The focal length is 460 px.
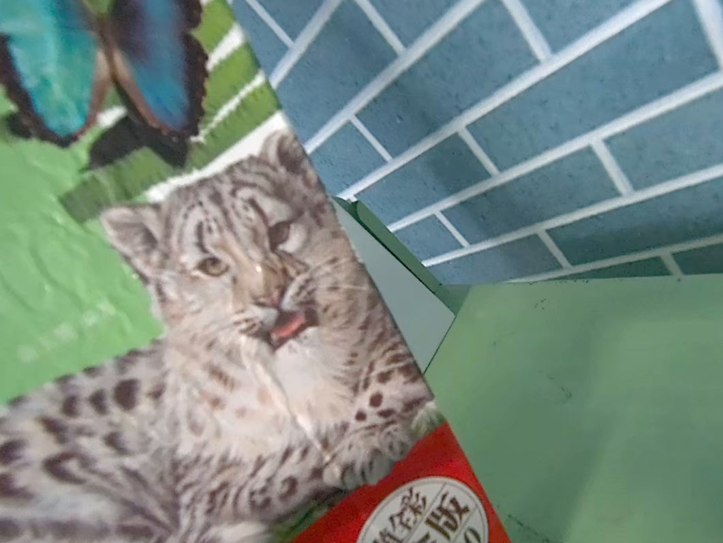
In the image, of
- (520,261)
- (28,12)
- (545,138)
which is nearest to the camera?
(28,12)

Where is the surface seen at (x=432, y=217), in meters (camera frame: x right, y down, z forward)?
(0.057, -0.037, 0.349)

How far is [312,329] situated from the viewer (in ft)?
0.329

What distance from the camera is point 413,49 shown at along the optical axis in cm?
25.2

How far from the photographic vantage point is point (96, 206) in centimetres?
9.2

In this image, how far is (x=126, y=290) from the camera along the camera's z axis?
0.093 m

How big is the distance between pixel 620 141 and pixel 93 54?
0.223 metres

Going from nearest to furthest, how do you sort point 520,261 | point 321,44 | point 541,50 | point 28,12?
point 28,12 → point 541,50 → point 321,44 → point 520,261

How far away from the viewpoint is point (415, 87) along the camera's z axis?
270 millimetres

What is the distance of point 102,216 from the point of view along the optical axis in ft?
0.303

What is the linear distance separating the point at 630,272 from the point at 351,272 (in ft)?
0.837

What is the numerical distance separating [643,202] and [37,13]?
0.849 feet

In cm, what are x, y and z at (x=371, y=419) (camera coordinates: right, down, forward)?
(0.3, 3.1, 9.9)

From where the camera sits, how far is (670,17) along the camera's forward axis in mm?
176

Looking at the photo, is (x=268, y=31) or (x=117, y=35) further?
(x=268, y=31)

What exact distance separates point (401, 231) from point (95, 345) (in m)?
0.306

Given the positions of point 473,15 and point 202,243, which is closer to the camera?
point 202,243

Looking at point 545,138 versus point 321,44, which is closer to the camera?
point 545,138

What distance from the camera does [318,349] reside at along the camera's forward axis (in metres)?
0.100

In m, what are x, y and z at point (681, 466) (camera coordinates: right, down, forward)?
(0.089, 0.051, 0.111)

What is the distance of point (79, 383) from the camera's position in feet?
0.300

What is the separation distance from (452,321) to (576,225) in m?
0.099

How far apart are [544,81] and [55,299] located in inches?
8.58
